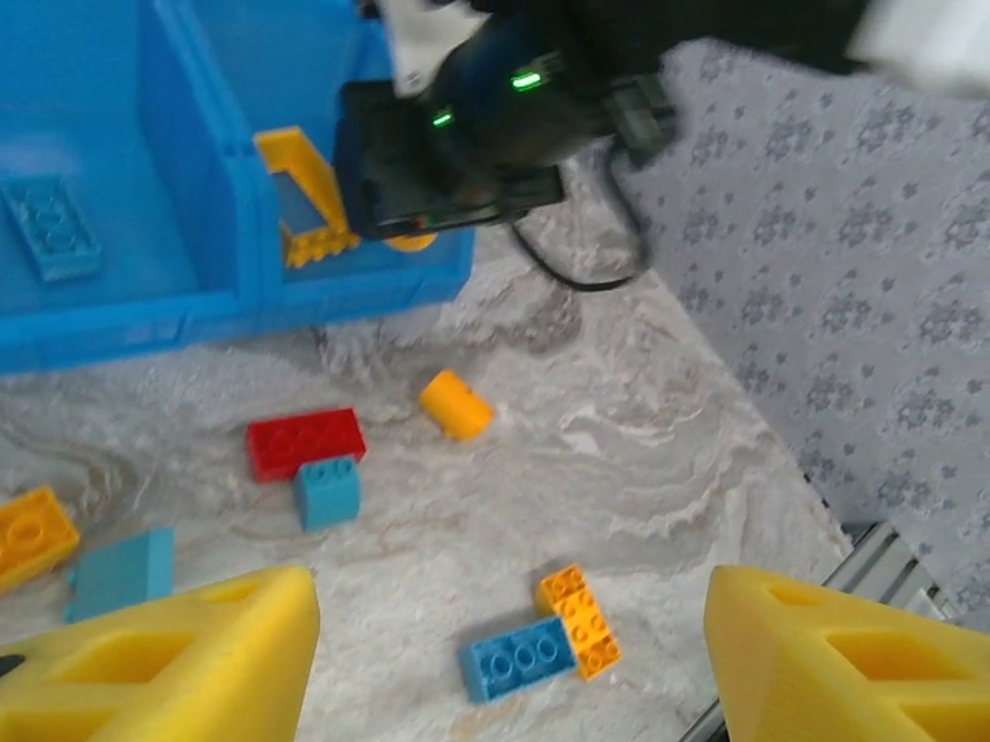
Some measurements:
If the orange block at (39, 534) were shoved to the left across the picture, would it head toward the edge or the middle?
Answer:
The edge.
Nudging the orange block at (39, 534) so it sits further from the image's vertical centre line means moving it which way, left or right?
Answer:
Left.
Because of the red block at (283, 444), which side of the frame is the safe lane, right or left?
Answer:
Right.
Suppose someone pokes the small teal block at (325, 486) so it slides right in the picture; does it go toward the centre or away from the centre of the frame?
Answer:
Toward the centre.
